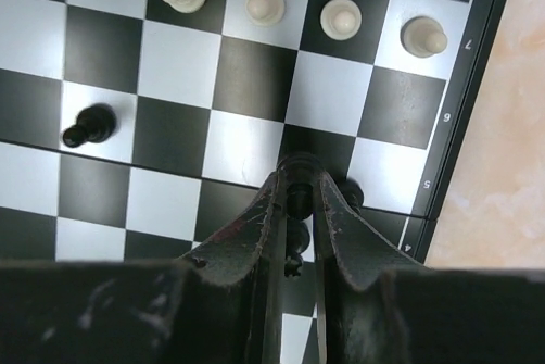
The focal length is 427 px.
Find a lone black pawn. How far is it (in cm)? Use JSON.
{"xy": [88, 125], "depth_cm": 16.9}
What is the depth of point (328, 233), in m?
0.091
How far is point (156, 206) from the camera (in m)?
0.192
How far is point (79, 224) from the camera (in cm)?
19.5
